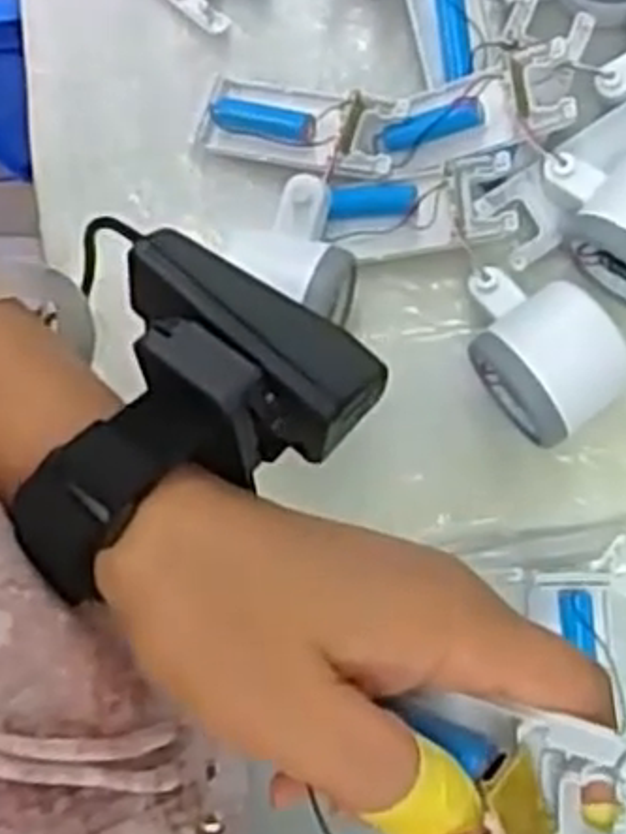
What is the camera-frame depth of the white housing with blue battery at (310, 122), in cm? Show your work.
Edges: (197, 138), (392, 158)
Real size across the view ~ 9.3 cm
Size in the image = sqrt((392 - 197)**2 + (158 - 138)**2) = 196 px
Focal length ~ 1190 px
Depth = focal length * real size / size in the image = 1190 * 9.3 / 196 = 56.5 cm
